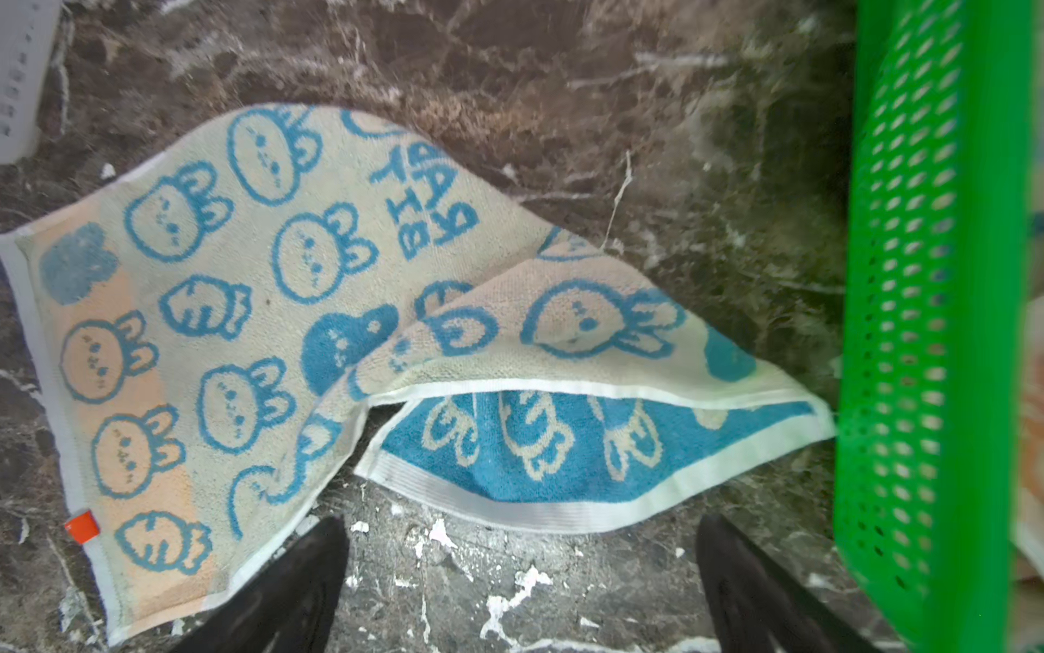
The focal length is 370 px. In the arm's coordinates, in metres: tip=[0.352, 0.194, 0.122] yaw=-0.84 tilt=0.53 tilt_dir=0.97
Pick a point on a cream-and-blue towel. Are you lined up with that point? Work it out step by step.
Cream-and-blue towel: pixel (299, 275)
Going straight down, the gripper lands at: (542, 437)
Offset right in the image ≈ -0.145 m
Offset up in the image ≈ 0.086 m
Image right, in the arm's axes = (cos(yaw), sin(yaw)) = (cos(-0.84), sin(-0.84)) = (0.667, -0.745)
Image up, in the arm's axes = (-sin(yaw), cos(yaw)) = (0.745, 0.667)
Move = offset right · image right + offset up · image up = -0.145 · (0.667, -0.745) + 0.086 · (0.745, 0.667) = (-0.033, 0.165) m
Goal = tip + move = (0.352, 0.194) + (-0.033, 0.165) = (0.319, 0.359) m
Distance to move = √((-0.033)² + 0.165²) = 0.168 m
Lined up (within 0.02 m)? 0.168 ≥ 0.02, so no
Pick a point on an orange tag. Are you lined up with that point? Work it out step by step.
Orange tag: pixel (88, 527)
Going straight down, the gripper lands at: (542, 437)
Offset right in the image ≈ -0.293 m
Offset up in the image ≈ -0.063 m
Image right, in the arm's axes = (cos(yaw), sin(yaw)) = (cos(-0.84), sin(-0.84)) = (0.667, -0.745)
Image up, in the arm's axes = (-sin(yaw), cos(yaw)) = (0.745, 0.667)
Move = offset right · image right + offset up · image up = -0.293 · (0.667, -0.745) + (-0.063) · (0.745, 0.667) = (-0.242, 0.176) m
Goal = tip + move = (0.352, 0.194) + (-0.242, 0.176) = (0.110, 0.370) m
Distance to move = √((-0.242)² + 0.176²) = 0.299 m
Lined up (within 0.02 m)? 0.299 ≥ 0.02, so no
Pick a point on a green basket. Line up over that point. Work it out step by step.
Green basket: pixel (940, 171)
Going straight down, the gripper lands at: (542, 437)
Offset right in the image ≈ 0.133 m
Offset up in the image ≈ 0.098 m
Image right, in the arm's axes = (cos(yaw), sin(yaw)) = (cos(-0.84), sin(-0.84)) = (0.667, -0.745)
Image up, in the arm's axes = (-sin(yaw), cos(yaw)) = (0.745, 0.667)
Move = offset right · image right + offset up · image up = 0.133 · (0.667, -0.745) + 0.098 · (0.745, 0.667) = (0.162, -0.034) m
Goal = tip + move = (0.352, 0.194) + (0.162, -0.034) = (0.514, 0.160) m
Distance to move = √(0.162² + (-0.034)²) = 0.166 m
Lined up already (within 0.02 m)? 0.166 ≥ 0.02, so no
